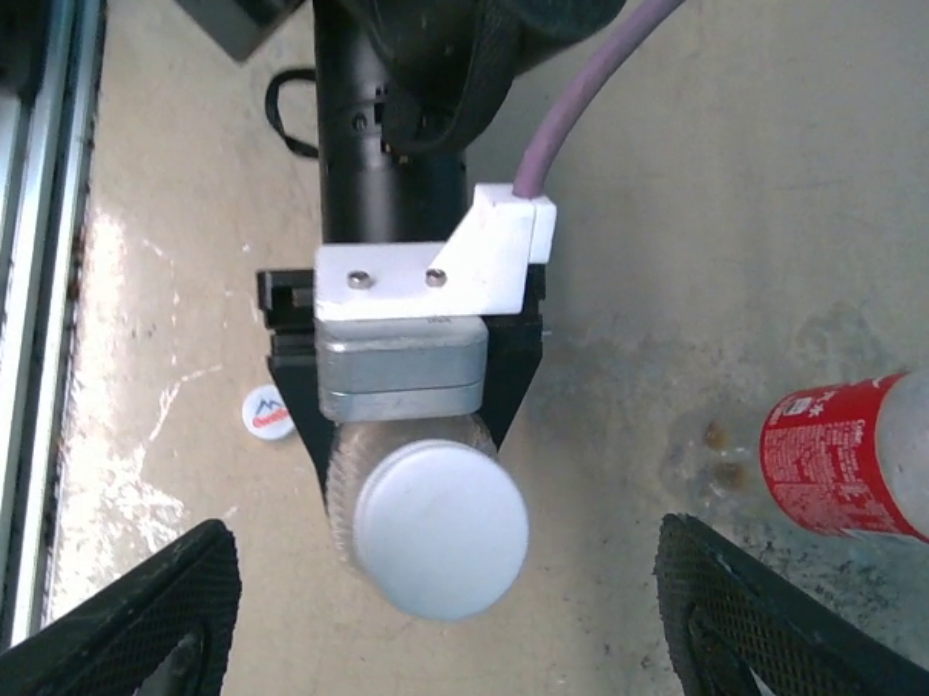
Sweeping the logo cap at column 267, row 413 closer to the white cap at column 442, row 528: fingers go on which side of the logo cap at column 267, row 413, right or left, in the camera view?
left

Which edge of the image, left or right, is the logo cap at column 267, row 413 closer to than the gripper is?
left

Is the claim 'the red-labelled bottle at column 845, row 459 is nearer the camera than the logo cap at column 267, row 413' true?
yes

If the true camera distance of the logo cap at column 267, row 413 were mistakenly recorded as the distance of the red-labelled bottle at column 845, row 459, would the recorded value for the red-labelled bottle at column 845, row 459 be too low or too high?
too high

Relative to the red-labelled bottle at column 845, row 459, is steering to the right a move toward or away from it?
toward

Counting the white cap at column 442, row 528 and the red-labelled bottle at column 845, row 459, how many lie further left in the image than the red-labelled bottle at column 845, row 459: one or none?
one

